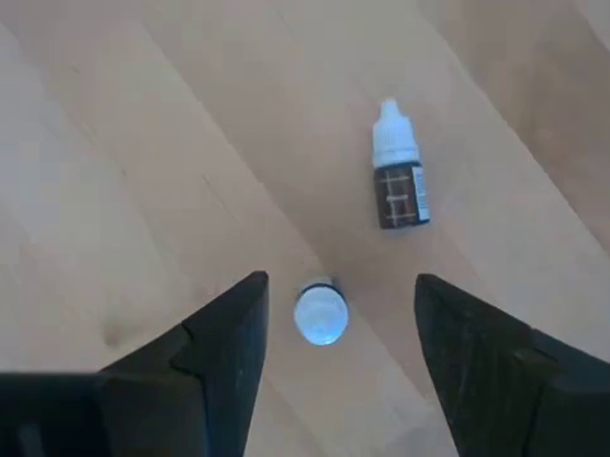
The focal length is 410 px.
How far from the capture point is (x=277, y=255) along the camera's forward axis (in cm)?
17.0

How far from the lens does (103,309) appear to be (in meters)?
0.17

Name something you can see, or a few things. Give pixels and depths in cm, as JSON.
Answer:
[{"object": "standing bottle", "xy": [320, 315], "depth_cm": 13.2}]

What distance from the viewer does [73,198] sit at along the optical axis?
0.17m

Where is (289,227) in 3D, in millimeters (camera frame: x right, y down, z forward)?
(-6, 0, 170)

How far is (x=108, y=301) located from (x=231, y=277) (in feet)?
0.18

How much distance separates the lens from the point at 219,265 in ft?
0.56

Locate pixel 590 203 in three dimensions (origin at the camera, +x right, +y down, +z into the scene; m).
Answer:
(0.114, -0.010, 0.165)

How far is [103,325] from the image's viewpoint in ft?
0.57

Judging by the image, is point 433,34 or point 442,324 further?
point 433,34

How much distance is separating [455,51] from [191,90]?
10.8cm

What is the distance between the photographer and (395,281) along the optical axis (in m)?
0.17

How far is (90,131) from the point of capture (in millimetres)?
171

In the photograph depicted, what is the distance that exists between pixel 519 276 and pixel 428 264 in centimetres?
3.6

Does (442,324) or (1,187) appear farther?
(1,187)

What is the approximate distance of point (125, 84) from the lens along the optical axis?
170 millimetres

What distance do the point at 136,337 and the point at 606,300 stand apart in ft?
0.64
